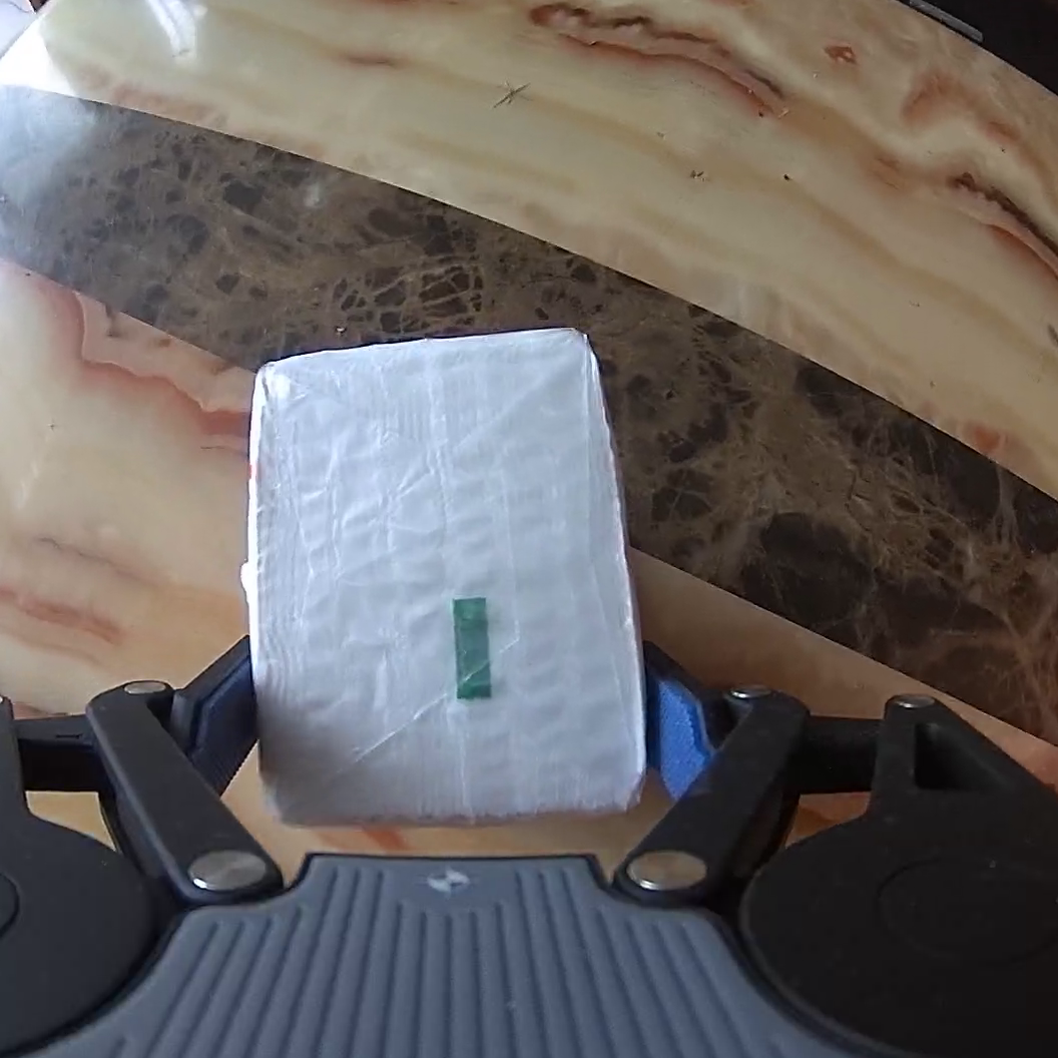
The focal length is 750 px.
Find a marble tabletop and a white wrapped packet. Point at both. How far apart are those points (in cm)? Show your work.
Marble tabletop: pixel (550, 123), depth ≈ 31.3 cm
White wrapped packet: pixel (445, 584), depth ≈ 11.5 cm
Gap across the image ≈ 18.3 cm
Depth gap = 31.3 - 11.5 = 19.8 cm
Straight-line distance = √(gap across the image² + depth gap²) = √(18.3² + 19.8²) = 27.0 cm
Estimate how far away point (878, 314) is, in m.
0.279
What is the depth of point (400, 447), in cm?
12.1
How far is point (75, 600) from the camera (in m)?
0.267
